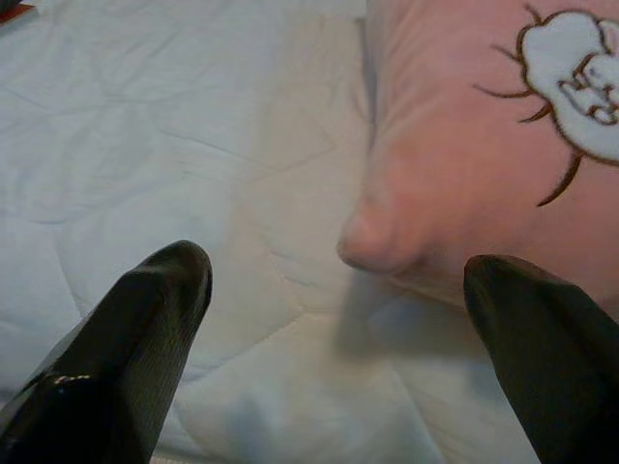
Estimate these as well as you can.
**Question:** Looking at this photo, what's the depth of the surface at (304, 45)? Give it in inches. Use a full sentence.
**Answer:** Seen from the camera, the surface at (304, 45) lies at a depth of 17 in.

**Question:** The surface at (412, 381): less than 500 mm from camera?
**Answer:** Yes

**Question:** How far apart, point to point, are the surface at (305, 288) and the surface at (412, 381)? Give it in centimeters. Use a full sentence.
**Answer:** A straight line from the surface at (305, 288) to the surface at (412, 381) would be 8 cm long.

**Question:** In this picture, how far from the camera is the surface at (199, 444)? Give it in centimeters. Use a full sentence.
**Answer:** The surface at (199, 444) has a depth from the camera of 22 cm.

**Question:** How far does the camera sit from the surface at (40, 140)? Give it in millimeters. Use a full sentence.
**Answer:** From the lens, the surface at (40, 140) is about 283 mm away.

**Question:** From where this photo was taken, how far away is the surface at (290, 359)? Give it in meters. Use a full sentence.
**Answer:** Seen from the camera, the surface at (290, 359) lies at a depth of 0.22 m.

